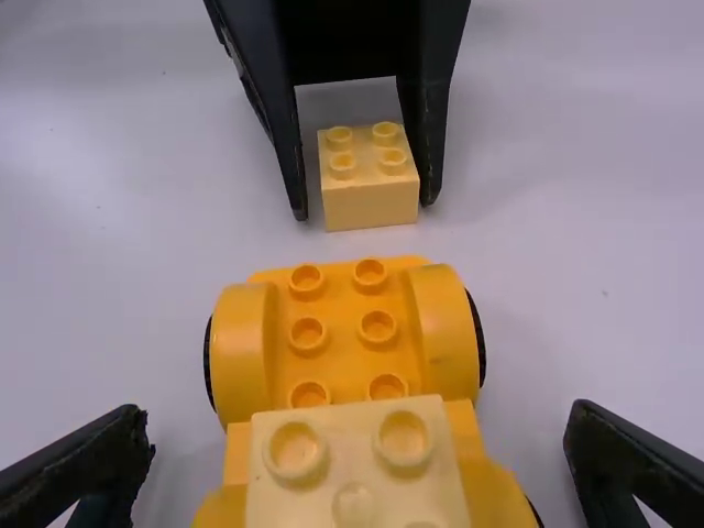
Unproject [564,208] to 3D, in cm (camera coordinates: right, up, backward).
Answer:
(7.6, 2.2, -15.5)

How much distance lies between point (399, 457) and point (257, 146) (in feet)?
0.531

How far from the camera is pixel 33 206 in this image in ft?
0.576

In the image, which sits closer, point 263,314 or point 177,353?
point 263,314

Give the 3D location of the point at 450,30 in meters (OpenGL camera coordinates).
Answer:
(0.031, 0.075, -0.135)

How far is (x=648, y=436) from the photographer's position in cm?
7.3

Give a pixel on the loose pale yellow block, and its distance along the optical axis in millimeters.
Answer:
[371,205], 146 millimeters

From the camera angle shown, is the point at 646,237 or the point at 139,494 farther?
the point at 646,237

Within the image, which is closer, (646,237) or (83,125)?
(646,237)

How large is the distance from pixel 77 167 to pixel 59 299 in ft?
0.259

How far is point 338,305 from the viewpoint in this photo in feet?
0.351

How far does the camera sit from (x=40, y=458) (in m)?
0.069

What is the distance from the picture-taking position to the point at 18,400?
0.391ft

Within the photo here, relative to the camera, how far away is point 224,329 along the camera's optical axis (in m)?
0.091

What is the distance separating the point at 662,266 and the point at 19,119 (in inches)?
11.72

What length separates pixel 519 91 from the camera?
21.0 centimetres

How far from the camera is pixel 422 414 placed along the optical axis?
68 millimetres

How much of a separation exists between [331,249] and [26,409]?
0.099m
